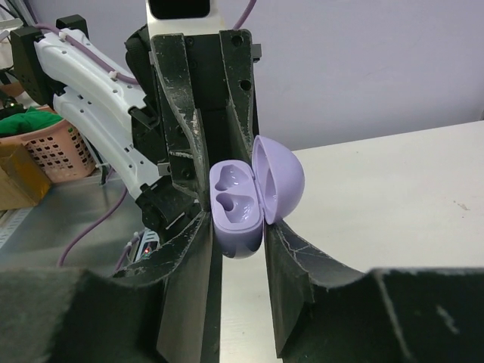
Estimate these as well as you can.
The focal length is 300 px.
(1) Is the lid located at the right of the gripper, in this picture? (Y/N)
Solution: Y.
